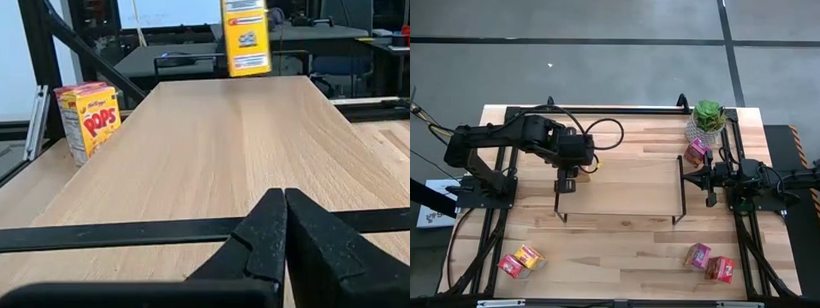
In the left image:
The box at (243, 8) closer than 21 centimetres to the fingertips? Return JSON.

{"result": false}

